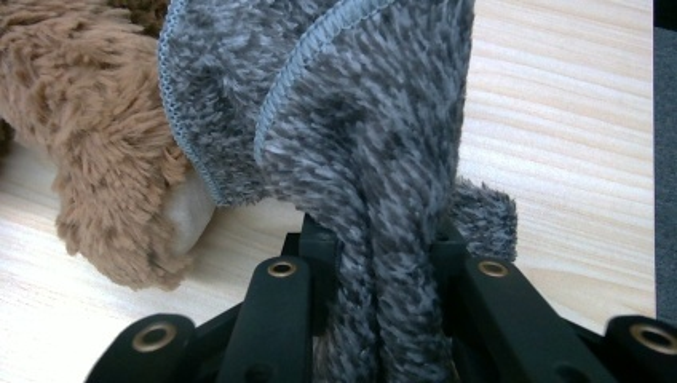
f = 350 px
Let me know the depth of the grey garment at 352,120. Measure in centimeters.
Approximately 7.1 cm.
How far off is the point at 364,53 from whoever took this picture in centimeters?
Approximately 6.7 cm.
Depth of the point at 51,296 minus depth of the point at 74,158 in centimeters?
Approximately 3.2 cm.
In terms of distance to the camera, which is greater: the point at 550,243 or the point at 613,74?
The point at 613,74.
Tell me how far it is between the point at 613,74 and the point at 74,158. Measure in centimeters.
Approximately 26.5 cm.
